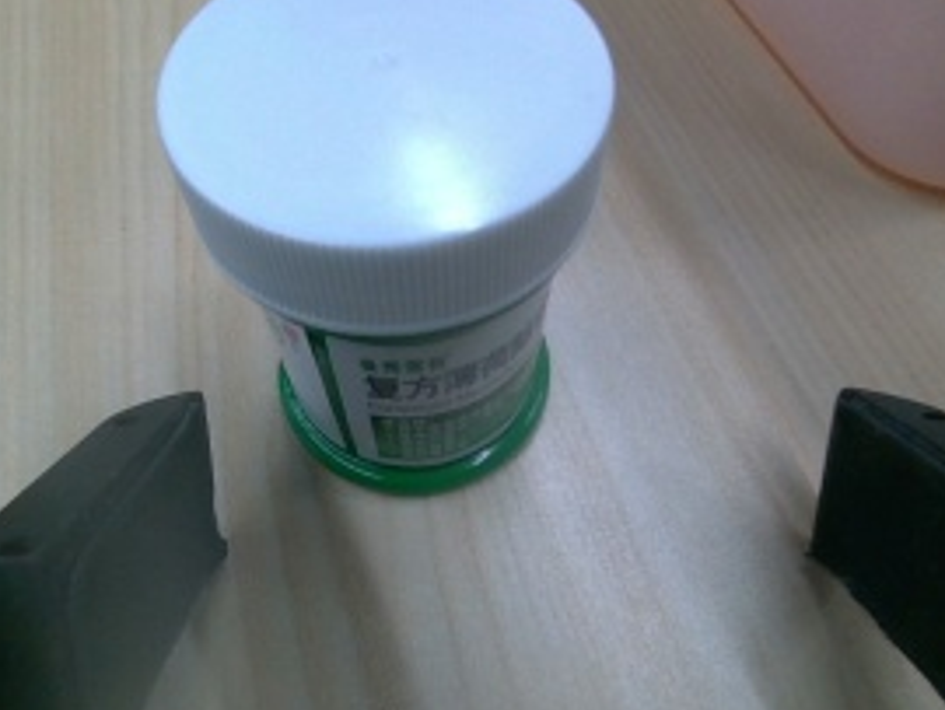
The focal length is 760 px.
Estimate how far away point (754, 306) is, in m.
0.119
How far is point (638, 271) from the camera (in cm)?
12.3
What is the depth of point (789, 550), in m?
0.100
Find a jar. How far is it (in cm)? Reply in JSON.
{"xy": [397, 232], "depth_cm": 5.8}
